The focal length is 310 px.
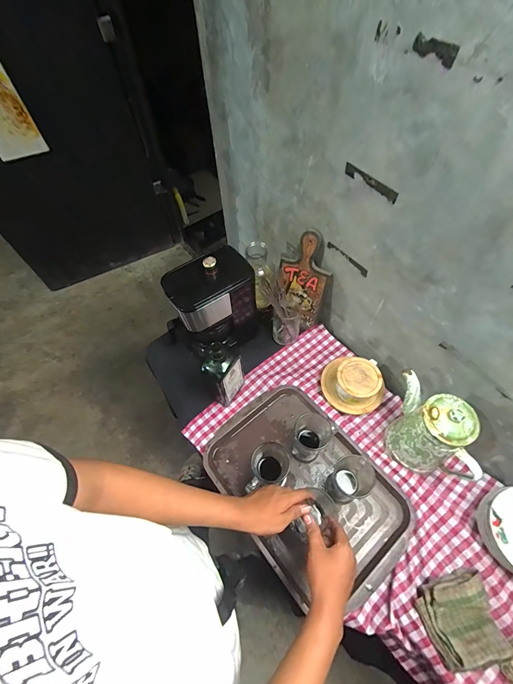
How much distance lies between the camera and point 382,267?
0.650 m

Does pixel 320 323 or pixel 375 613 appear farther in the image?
pixel 320 323

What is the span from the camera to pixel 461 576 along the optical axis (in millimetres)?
560

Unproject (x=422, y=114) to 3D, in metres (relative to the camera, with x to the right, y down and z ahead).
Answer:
(0.236, -0.322, 0.434)

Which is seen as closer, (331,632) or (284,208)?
(331,632)

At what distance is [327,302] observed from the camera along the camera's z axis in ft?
2.839

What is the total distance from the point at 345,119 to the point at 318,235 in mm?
244

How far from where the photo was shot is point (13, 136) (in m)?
1.263

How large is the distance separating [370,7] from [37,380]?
6.362 feet

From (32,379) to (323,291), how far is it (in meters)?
1.666

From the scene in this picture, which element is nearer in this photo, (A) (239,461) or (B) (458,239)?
(B) (458,239)

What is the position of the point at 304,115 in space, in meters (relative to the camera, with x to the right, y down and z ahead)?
(0.098, -0.459, 0.620)

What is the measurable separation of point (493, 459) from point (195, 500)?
2.103 feet

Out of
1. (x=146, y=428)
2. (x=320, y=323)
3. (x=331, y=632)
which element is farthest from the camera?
(x=146, y=428)

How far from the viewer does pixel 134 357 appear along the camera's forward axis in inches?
66.11

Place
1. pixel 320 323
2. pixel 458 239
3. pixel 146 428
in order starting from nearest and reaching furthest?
1. pixel 458 239
2. pixel 320 323
3. pixel 146 428

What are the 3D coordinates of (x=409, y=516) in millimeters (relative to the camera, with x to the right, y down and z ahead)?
(323, 368, 647)

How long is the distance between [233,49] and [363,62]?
367 millimetres

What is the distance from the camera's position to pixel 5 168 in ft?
4.501

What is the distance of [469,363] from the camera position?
1.948 feet

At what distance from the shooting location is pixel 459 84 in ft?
1.254

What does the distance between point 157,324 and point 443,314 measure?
1.713 metres

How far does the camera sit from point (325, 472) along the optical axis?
72.2 centimetres
